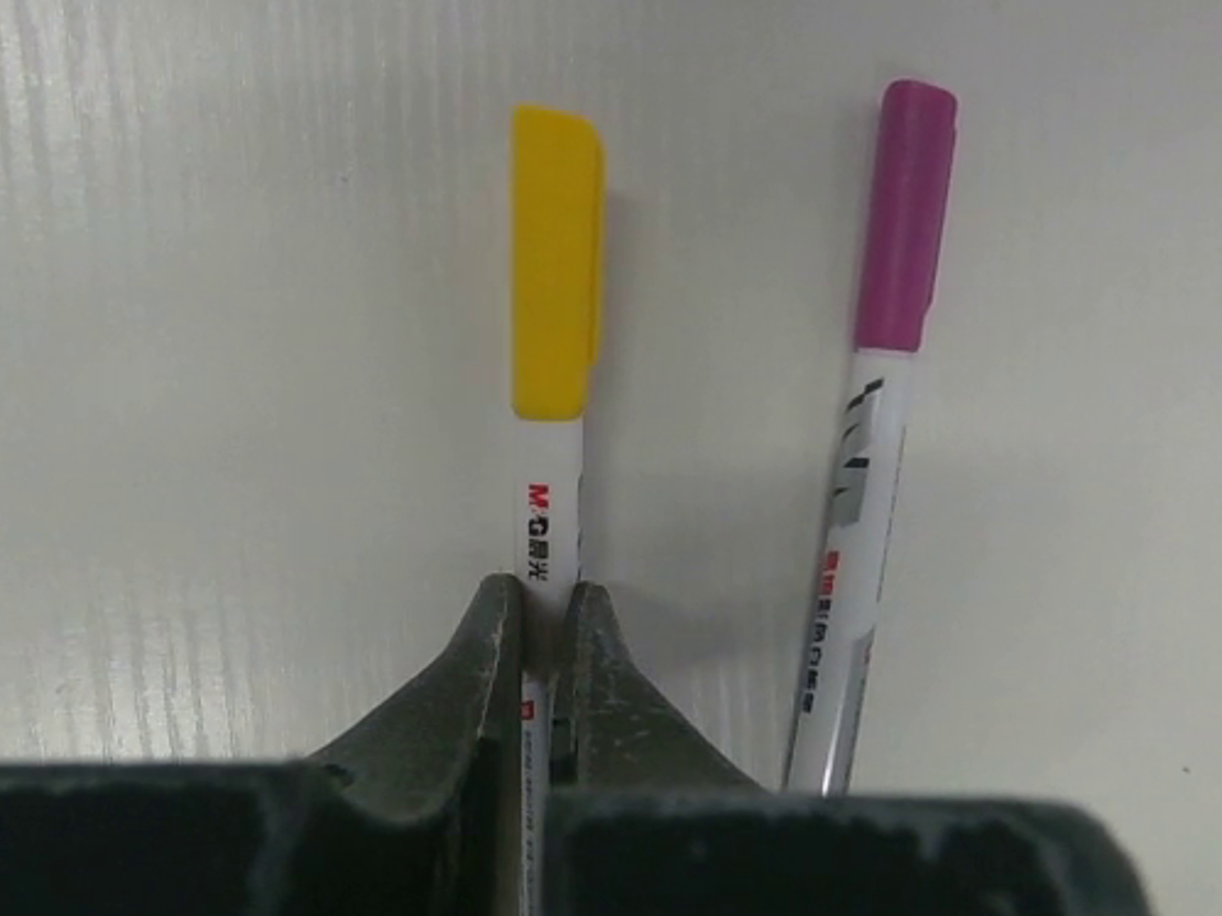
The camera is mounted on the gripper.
Tip to tip, the yellow-orange cap measures about four centimetres.
The pen @ (x=917, y=140) lies at roughly fifteen centimetres from the camera.
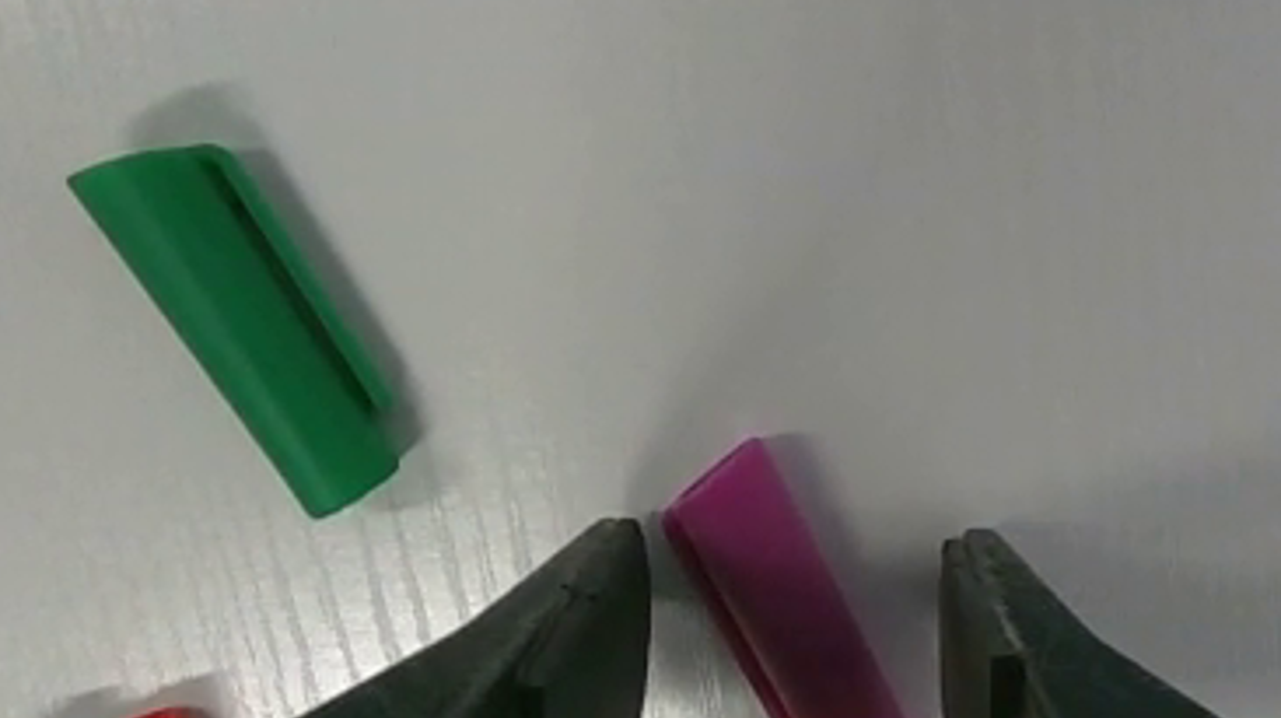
Tip to tip, the green cap @ (x=183, y=215) measures about four centimetres.
The purple cap @ (x=736, y=530) lies at roughly fourteen centimetres from the camera.
